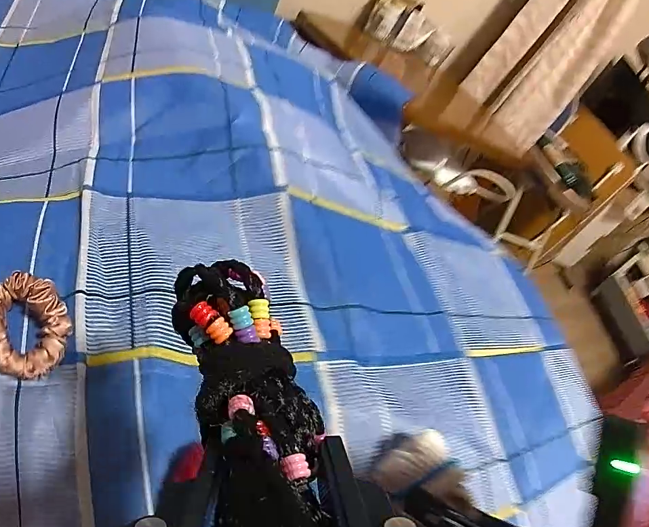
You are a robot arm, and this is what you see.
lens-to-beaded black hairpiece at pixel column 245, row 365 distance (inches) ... 5.1
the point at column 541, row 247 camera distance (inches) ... 70.5
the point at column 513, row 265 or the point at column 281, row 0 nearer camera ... point at column 513, row 265
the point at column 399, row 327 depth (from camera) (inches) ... 14.3
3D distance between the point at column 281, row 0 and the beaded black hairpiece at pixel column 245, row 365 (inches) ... 45.0
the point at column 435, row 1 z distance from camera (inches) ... 44.1
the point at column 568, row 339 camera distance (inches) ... 66.3
